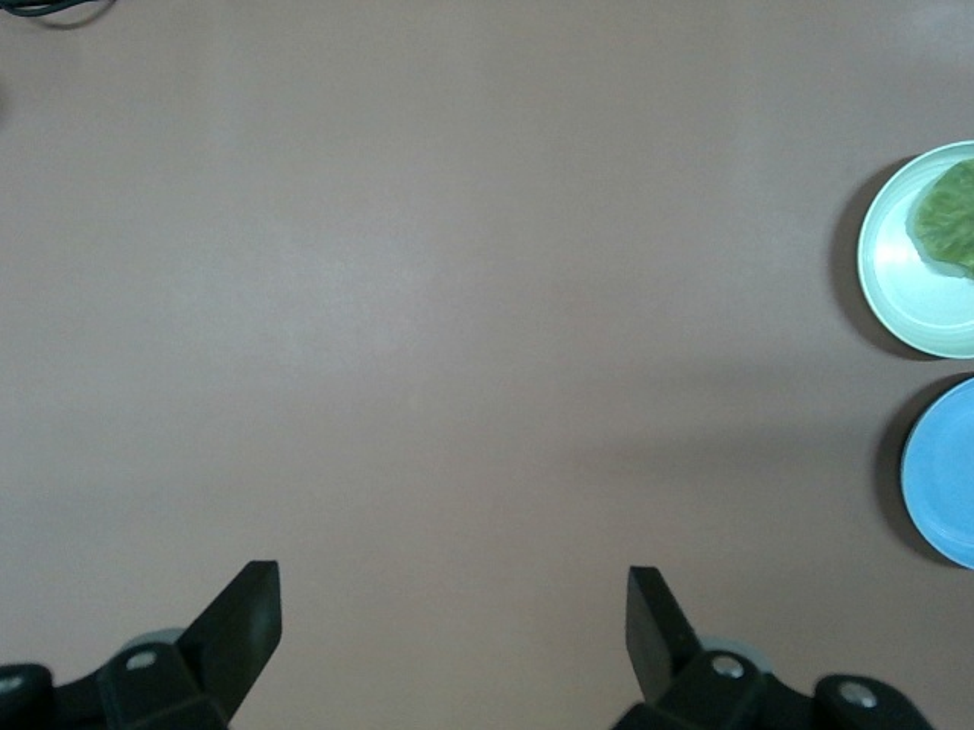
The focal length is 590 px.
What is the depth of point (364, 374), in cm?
60.0
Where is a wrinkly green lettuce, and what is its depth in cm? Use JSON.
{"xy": [945, 212], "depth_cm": 55.7}
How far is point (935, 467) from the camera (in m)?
0.56
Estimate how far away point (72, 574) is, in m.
0.63
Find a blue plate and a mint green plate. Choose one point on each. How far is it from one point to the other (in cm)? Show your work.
Blue plate: pixel (938, 457), depth ~ 56.4 cm
Mint green plate: pixel (921, 297), depth ~ 56.5 cm
Difference across the image ~ 15.5 cm
Depth difference = 56.5 - 56.4 = 0.1 cm
Total distance = sqrt(difference across the image**2 + depth difference**2) = sqrt(15.5**2 + 0.1**2) = 15.5 cm
